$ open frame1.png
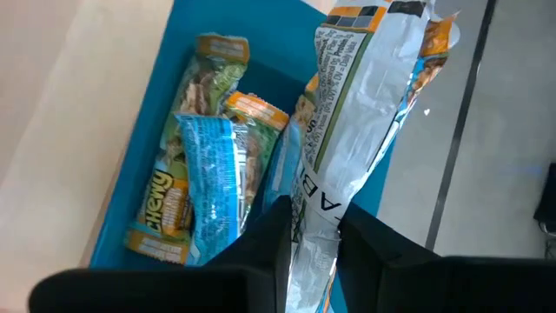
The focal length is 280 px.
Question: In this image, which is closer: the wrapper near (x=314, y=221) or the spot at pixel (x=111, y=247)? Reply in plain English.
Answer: Looking at the wrapper near (x=314, y=221) and the spot at pixel (x=111, y=247), what sits nearer the lens is the wrapper near (x=314, y=221).

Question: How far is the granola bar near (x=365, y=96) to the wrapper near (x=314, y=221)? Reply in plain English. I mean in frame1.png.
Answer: The direct distance between the granola bar near (x=365, y=96) and the wrapper near (x=314, y=221) works out to 4.0 cm.

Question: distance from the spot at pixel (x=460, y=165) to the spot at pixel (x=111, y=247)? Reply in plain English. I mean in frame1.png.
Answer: The direct distance between the spot at pixel (x=460, y=165) and the spot at pixel (x=111, y=247) works out to 182.1 cm.

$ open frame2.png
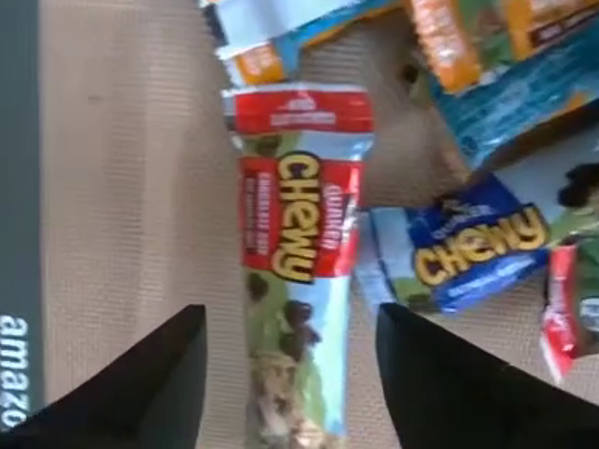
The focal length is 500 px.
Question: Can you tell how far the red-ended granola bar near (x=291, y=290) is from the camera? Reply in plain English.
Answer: Seen from the camera, the red-ended granola bar near (x=291, y=290) lies at a depth of 12.7 cm.

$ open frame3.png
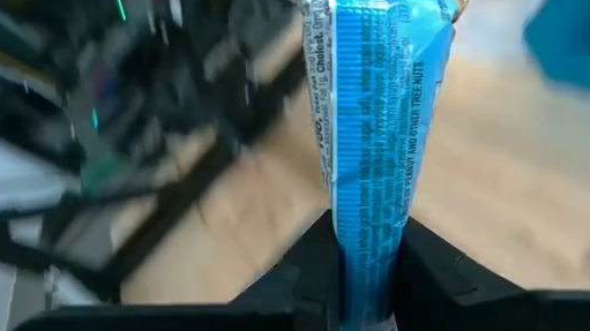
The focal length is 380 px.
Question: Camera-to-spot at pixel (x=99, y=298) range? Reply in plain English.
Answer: In this image, the depth of the spot at pixel (x=99, y=298) is roughly 63.6 cm.

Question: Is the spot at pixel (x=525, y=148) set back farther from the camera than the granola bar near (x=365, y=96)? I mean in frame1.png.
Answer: Yes

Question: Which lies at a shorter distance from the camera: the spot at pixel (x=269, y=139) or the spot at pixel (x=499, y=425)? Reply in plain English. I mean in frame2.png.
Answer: Of the spot at pixel (x=269, y=139) and the spot at pixel (x=499, y=425), the lower depth value goes to the spot at pixel (x=499, y=425).

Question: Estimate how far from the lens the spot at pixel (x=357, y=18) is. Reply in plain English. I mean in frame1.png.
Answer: From the lens, the spot at pixel (x=357, y=18) is about 8.4 cm away.

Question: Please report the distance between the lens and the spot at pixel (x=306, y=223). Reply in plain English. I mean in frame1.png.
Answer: The distance between the lens and the spot at pixel (x=306, y=223) is 9.0 cm.

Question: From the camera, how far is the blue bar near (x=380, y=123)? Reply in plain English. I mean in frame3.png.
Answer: From the lens, the blue bar near (x=380, y=123) is about 6.8 cm away.

